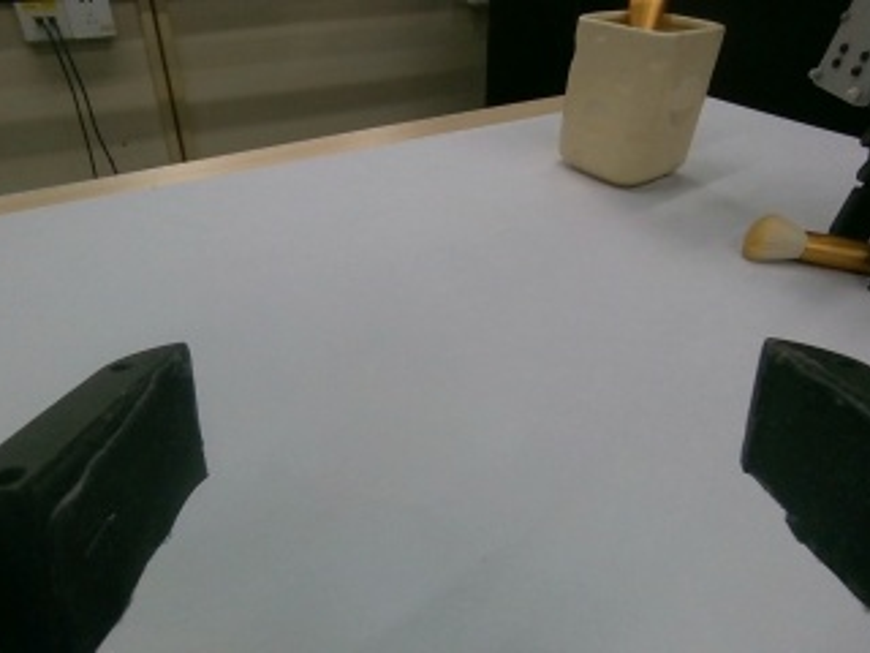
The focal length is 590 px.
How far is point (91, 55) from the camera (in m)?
1.260
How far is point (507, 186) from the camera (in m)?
0.445
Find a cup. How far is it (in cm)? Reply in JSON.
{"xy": [640, 69], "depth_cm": 39.4}
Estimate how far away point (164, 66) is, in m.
1.364
